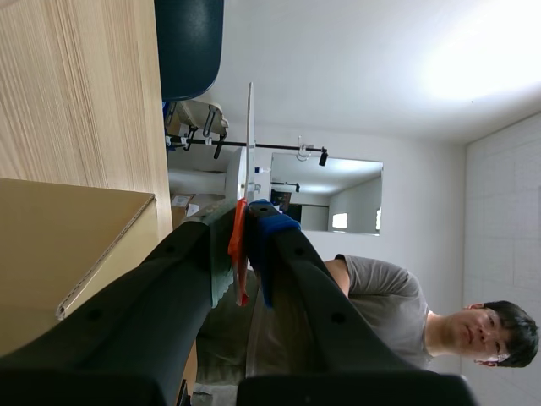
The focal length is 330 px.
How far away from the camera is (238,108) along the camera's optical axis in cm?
226.7

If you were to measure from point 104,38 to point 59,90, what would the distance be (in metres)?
0.093

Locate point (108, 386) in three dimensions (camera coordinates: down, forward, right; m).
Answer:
(0.025, 0.043, -0.022)

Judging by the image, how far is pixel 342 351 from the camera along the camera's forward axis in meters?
0.059

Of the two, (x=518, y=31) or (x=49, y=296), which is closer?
(x=49, y=296)

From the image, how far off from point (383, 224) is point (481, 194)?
703 millimetres

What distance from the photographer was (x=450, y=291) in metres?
2.444

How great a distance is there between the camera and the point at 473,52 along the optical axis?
144.5 centimetres

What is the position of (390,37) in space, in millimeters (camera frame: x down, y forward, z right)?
(-702, 1407, 491)

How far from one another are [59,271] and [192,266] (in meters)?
0.080

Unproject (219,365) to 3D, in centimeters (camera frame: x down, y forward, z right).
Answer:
(50.3, 100.2, -17.2)

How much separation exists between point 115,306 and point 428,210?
2.708m

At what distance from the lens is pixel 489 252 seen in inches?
86.73

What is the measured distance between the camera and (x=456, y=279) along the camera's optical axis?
2448mm

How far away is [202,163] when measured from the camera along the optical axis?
98.31 inches

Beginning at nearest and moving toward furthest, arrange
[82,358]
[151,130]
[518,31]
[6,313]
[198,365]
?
[82,358] → [6,313] → [151,130] → [198,365] → [518,31]

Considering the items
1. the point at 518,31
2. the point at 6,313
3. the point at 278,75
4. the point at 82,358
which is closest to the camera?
the point at 82,358

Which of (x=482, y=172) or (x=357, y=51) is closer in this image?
(x=357, y=51)

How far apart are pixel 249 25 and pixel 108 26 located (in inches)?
48.80

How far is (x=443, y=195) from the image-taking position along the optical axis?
2.498 meters

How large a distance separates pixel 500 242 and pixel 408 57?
54.24 inches

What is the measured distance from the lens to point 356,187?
2.855m

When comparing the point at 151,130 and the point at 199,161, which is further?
the point at 199,161
